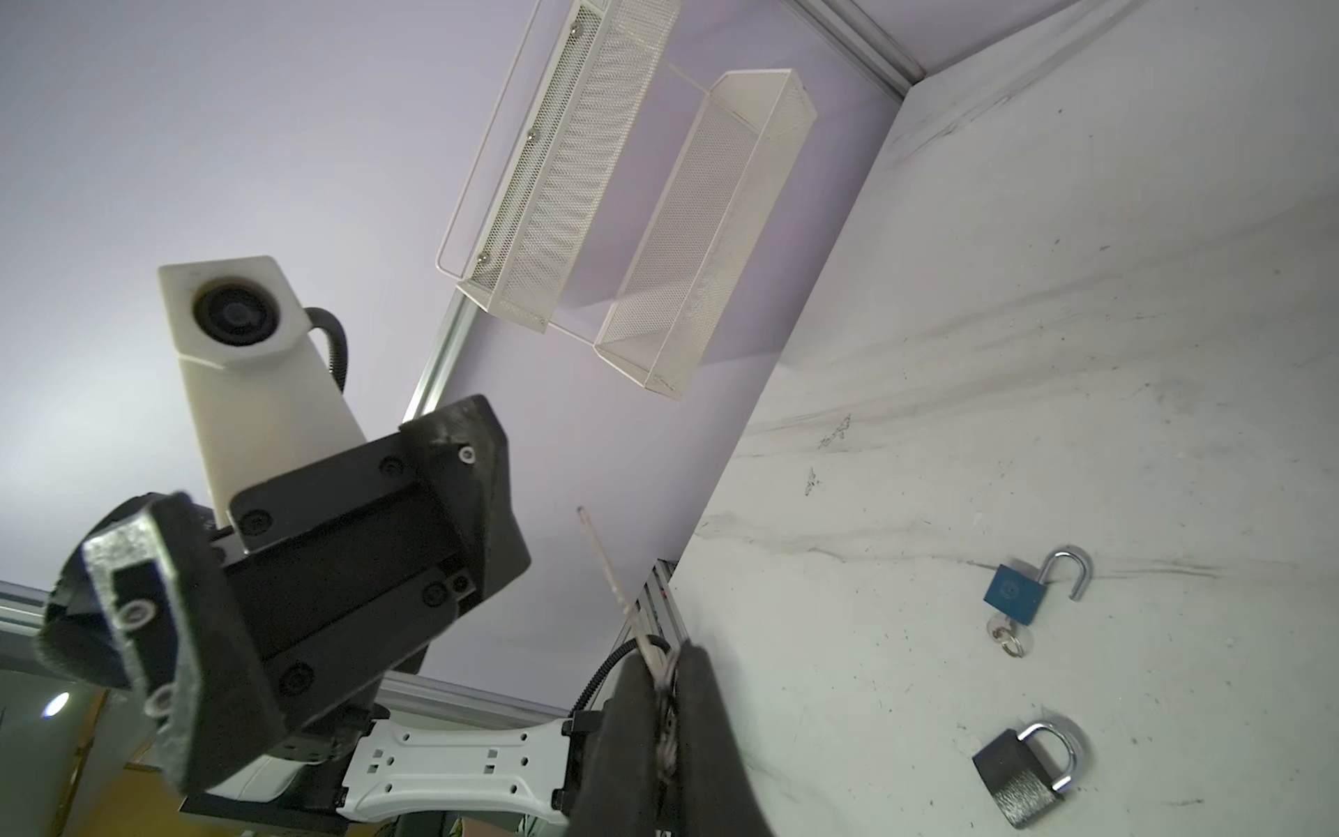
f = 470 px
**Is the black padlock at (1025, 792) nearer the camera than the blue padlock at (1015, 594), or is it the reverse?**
The black padlock is closer to the camera.

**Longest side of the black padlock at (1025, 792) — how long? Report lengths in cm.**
Roughly 5.0 centimeters at its longest.

